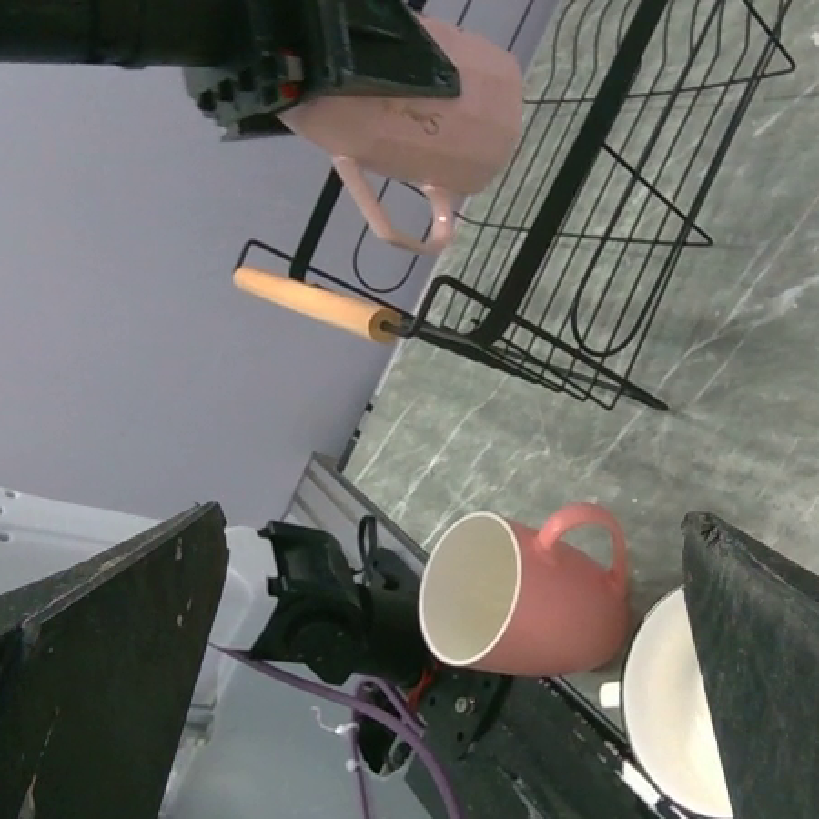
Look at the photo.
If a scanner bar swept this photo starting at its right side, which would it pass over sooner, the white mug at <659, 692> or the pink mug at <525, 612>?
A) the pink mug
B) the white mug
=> B)
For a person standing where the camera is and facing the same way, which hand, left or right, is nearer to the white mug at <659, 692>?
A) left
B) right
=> B)
